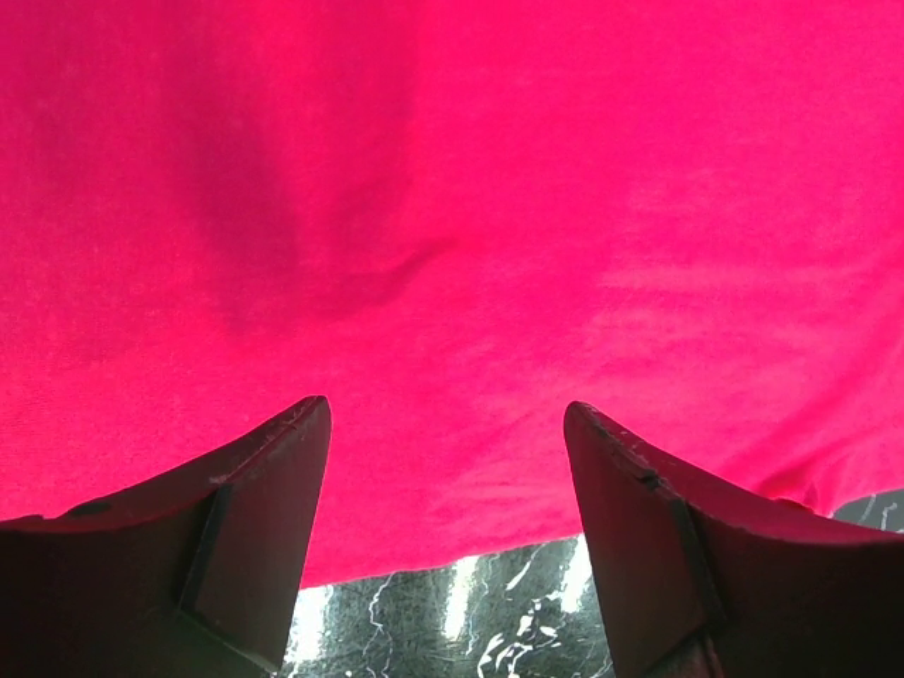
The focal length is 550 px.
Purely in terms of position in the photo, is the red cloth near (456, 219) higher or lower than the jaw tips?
higher
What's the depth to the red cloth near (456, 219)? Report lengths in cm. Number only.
17.6
